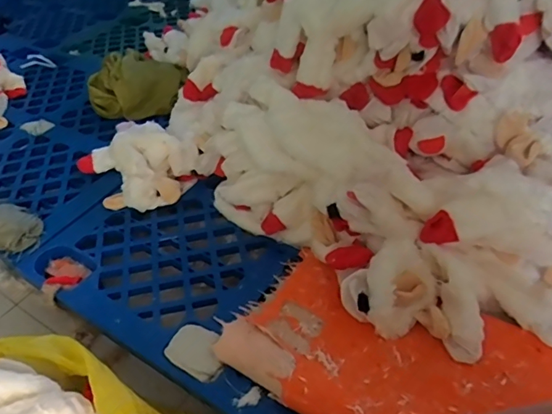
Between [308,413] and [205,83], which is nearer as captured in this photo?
[308,413]

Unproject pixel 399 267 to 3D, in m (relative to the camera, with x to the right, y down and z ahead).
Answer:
(0.253, 0.123, 0.998)

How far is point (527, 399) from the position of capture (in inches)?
35.46

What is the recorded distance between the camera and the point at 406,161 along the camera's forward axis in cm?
117.7

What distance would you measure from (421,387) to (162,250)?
2.378 ft

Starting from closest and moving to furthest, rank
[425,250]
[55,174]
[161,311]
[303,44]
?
[425,250] < [161,311] < [303,44] < [55,174]

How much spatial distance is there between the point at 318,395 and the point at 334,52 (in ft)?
2.749

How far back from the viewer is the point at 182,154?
1.434 meters

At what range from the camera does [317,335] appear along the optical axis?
1022 millimetres

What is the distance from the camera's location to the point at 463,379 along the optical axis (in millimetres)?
928

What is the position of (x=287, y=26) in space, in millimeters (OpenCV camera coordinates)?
(30, -493, 1278)

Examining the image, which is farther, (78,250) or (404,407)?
(78,250)

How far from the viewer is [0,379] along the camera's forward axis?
854 millimetres

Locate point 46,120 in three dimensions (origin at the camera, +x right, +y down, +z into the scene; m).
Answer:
(-0.947, -0.356, 1.896)

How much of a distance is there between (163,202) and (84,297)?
0.351m

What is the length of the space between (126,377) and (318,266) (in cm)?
52.9

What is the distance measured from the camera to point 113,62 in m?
1.890

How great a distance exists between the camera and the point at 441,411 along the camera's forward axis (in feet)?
2.883

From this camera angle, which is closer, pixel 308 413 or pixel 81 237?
pixel 308 413

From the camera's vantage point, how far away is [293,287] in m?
1.131

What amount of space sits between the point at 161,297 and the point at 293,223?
374 mm

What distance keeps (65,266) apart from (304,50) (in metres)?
0.885

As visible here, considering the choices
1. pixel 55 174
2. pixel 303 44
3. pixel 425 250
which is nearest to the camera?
pixel 425 250
